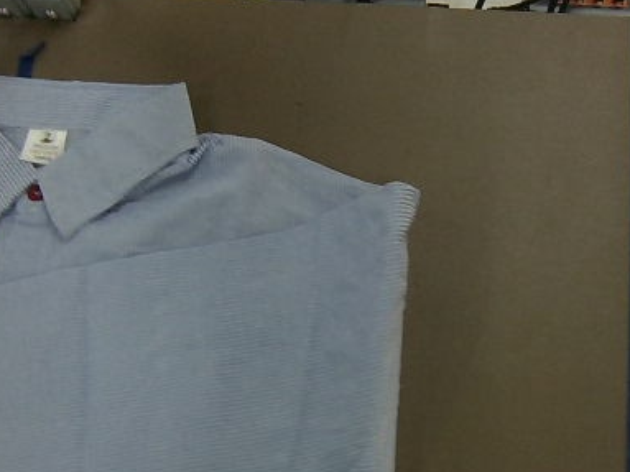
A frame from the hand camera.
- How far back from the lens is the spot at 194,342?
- approx. 44.1 cm
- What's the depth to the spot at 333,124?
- approx. 48.8 cm
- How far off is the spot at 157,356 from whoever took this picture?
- approx. 44.1 cm
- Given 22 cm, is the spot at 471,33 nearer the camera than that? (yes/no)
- no
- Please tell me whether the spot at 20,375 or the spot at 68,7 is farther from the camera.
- the spot at 68,7
